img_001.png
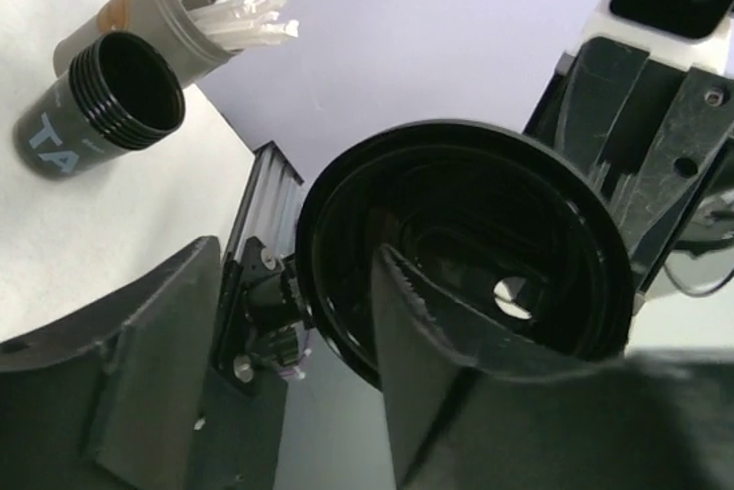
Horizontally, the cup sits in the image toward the left.
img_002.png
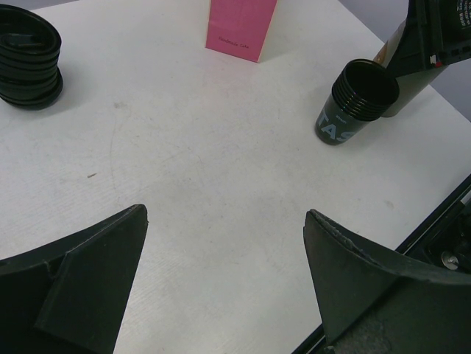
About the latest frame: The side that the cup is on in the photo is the right.
